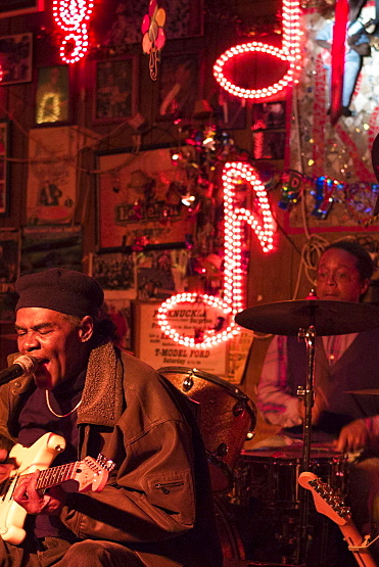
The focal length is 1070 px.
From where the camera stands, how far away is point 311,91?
6038mm

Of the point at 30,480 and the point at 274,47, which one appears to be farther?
the point at 274,47

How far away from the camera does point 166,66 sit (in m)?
6.62

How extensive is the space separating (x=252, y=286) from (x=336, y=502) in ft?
7.13

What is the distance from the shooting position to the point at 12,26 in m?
7.30

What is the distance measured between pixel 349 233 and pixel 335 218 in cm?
13

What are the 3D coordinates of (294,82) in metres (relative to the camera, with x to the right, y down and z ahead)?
(0.59, -1.13, 6.09)

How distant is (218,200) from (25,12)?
2015 mm

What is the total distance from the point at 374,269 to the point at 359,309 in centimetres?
119

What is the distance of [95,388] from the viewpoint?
136 inches

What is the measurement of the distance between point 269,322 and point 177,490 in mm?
1496

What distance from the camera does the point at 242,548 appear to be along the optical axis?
14.0ft

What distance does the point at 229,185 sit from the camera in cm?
616

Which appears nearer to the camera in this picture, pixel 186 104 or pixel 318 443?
pixel 318 443

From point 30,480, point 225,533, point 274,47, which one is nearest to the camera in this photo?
point 30,480

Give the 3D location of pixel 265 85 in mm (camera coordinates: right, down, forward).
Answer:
(437, -1141, 6218)

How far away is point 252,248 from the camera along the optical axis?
617 centimetres

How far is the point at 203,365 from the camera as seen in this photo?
20.6ft

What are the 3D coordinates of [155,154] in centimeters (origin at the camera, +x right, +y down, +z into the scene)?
(-21, -78, 658)

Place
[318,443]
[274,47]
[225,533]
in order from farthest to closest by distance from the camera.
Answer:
1. [274,47]
2. [318,443]
3. [225,533]

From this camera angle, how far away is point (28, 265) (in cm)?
705

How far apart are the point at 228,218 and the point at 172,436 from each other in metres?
2.92

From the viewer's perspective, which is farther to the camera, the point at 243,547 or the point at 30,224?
the point at 30,224
